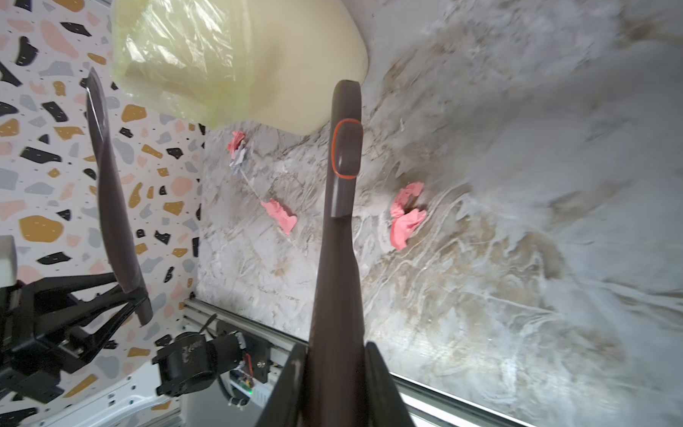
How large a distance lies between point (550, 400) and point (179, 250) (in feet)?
2.75

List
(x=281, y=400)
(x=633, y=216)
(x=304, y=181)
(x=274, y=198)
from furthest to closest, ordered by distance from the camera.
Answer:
(x=274, y=198)
(x=304, y=181)
(x=633, y=216)
(x=281, y=400)

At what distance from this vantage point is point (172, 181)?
73.4 centimetres

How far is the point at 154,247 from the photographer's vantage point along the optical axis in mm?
695

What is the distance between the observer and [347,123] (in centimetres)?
14.0

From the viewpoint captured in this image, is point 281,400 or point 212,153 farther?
point 212,153

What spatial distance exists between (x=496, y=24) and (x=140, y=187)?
32.44 inches

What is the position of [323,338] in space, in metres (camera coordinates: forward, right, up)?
(0.087, -0.006, -0.039)

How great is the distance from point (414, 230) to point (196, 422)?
29.00 inches

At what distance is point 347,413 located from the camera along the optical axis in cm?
6.9

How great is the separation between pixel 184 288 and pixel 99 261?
0.21 m

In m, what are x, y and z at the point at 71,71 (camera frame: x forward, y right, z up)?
(0.576, -0.632, 0.312)

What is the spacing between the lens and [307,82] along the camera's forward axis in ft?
1.11

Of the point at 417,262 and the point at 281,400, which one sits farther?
the point at 417,262

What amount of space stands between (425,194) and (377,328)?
0.595 ft

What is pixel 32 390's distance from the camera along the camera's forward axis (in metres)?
0.21

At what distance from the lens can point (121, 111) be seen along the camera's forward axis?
2.122 ft

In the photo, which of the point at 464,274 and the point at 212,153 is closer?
the point at 464,274

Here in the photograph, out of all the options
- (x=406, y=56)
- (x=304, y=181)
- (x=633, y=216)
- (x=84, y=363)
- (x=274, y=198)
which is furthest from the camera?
(x=274, y=198)

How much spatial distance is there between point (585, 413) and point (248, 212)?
22.25 inches

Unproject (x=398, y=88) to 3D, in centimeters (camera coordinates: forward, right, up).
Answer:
(36.0, 7.9, 16.5)

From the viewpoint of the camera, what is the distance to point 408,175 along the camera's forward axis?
342mm

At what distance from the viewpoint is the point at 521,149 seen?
267 mm
